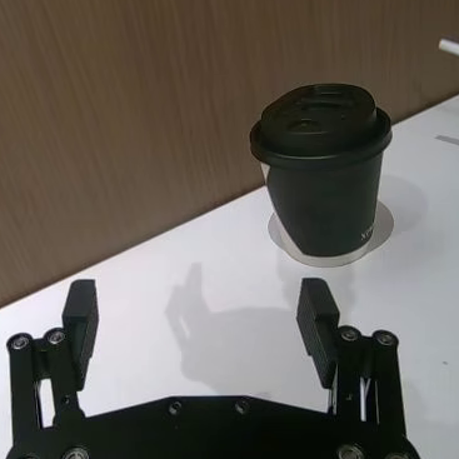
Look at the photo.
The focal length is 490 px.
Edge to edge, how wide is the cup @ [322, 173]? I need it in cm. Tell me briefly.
Width-wise, the cup @ [322, 173] comes in at 7.8 cm.

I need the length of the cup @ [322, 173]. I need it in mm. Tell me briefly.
Measured end to end, the cup @ [322, 173] is approximately 117 mm.

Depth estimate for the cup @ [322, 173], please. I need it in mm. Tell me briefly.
The camera sees the cup @ [322, 173] at a depth of 294 mm.

